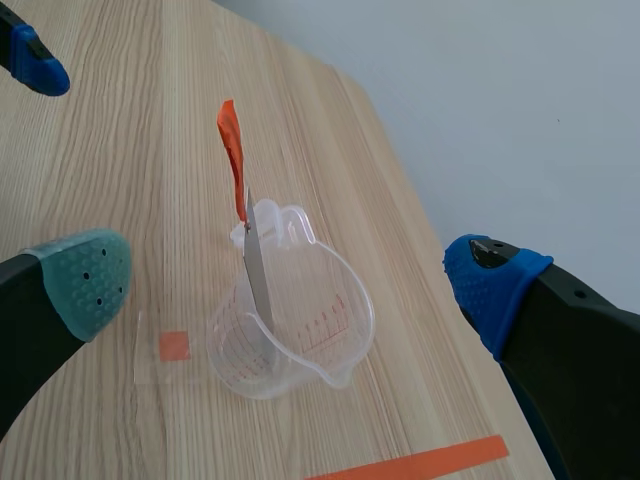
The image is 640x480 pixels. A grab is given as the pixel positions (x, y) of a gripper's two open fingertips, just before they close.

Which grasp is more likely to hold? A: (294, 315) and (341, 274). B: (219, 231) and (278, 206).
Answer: A

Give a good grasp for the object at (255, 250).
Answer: [[171, 134], [329, 221]]

